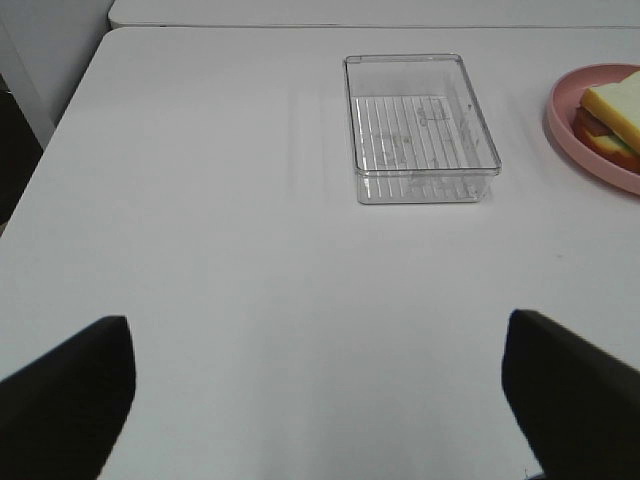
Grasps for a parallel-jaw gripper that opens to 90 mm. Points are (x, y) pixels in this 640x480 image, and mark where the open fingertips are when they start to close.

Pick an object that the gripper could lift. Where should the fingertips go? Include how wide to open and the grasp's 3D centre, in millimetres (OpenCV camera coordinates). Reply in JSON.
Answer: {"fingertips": [[447, 132], [496, 133]], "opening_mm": 51, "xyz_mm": [160, -88, 515]}

